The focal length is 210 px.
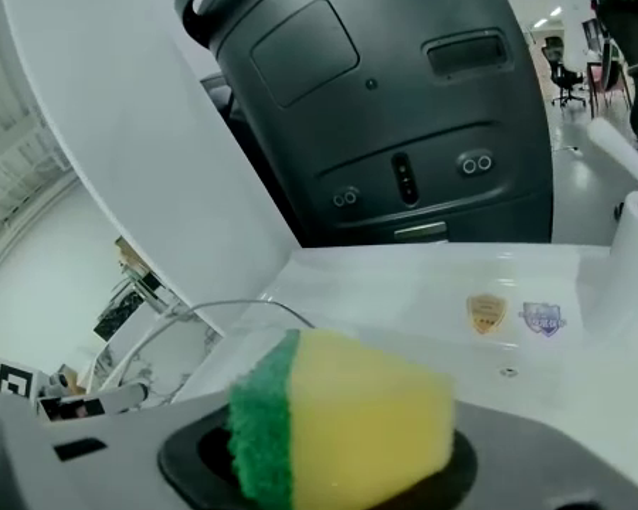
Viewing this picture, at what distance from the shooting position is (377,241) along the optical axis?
16.91 inches

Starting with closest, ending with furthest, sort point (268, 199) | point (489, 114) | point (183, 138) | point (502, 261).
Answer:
point (502, 261) → point (489, 114) → point (183, 138) → point (268, 199)

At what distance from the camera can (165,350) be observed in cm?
48.4

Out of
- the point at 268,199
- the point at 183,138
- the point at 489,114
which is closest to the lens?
the point at 489,114

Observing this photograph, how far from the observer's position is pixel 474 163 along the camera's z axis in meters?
0.279

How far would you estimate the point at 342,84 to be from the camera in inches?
10.96

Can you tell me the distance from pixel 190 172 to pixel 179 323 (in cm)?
44.0

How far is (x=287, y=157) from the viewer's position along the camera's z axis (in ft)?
1.331

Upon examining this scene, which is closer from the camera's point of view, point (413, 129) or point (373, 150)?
point (413, 129)

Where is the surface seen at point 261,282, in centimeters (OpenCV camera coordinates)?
(-10.9, 5.2, 39.5)

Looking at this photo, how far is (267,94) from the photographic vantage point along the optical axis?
328 millimetres

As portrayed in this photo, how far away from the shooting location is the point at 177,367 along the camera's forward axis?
50.2 centimetres

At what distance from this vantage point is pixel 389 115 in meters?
0.286

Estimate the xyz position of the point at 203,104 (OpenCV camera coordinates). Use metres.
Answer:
(-0.198, -0.267, 0.309)

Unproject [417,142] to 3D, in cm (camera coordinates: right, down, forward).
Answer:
(14.9, -17.4, 29.5)

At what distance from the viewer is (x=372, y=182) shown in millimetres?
362

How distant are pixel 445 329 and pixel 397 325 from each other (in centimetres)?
5.1

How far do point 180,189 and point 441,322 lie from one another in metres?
0.388

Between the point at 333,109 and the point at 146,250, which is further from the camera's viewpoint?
the point at 333,109

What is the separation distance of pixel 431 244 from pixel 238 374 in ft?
1.002

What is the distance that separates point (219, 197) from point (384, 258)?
28.1 cm

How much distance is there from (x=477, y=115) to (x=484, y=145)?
0.045 metres

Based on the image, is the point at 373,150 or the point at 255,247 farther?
the point at 255,247
